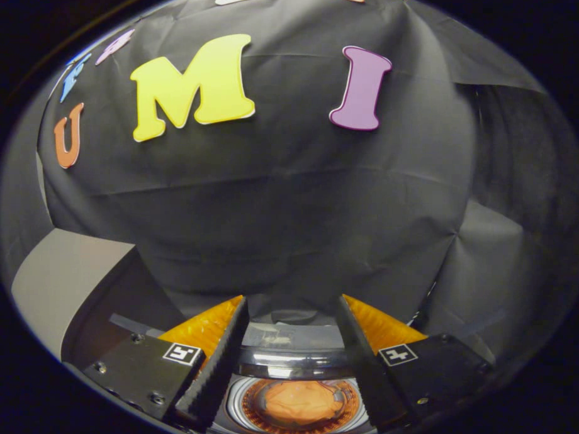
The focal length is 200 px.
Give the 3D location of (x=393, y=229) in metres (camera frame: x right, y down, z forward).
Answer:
(0.322, 0.045, 0.574)

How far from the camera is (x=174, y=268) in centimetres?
75.4

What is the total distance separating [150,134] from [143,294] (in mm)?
479

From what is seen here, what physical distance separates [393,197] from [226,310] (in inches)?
22.06

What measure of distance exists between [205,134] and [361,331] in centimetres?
54.4

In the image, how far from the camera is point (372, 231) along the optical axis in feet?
2.037

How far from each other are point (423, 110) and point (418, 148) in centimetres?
13.0

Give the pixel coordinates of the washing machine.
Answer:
(297, 370)

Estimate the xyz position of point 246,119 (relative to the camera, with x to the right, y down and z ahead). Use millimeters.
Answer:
(-108, -275, 435)

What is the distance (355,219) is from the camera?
623 mm

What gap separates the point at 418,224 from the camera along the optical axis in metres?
0.510

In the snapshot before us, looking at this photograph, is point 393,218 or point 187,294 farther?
point 187,294

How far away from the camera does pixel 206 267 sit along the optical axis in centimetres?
74.7

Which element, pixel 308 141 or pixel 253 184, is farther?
pixel 253 184

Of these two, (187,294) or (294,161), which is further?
(187,294)

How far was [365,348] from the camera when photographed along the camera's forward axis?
0.072 metres

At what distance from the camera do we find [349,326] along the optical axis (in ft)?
0.332

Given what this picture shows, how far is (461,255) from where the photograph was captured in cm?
41.1
